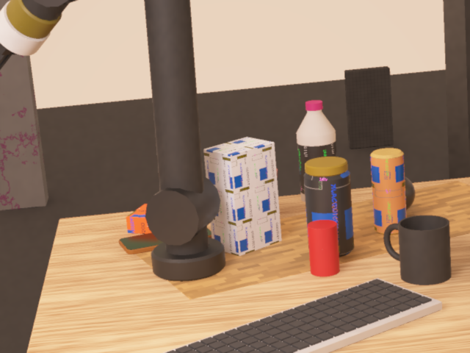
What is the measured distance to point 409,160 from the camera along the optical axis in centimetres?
475.0

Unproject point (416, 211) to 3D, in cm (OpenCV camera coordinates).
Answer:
(31.2, 6.0, 199.1)

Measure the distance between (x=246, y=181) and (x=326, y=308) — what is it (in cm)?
33.2

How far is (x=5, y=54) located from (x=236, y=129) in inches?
149.55

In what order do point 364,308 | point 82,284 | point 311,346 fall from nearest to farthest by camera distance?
point 311,346 < point 364,308 < point 82,284

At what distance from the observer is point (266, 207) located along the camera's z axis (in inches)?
73.44

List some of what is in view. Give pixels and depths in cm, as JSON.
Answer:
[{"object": "mug", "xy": [421, 249], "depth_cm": 164.6}, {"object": "jar", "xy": [330, 197], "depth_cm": 176.8}]

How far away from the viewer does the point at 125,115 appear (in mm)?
6082

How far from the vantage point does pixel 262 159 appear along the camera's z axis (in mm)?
1844

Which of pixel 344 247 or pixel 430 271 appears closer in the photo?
pixel 430 271

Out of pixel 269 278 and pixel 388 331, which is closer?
pixel 388 331

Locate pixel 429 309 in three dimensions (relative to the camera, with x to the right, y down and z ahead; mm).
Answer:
(261, 178, 1553)

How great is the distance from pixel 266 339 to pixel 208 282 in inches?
10.92

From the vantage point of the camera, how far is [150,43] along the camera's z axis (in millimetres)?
1692

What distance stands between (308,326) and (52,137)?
4328 mm

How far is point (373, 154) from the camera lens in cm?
186.1

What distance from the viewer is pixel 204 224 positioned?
175.7 centimetres

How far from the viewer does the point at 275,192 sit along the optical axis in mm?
1873
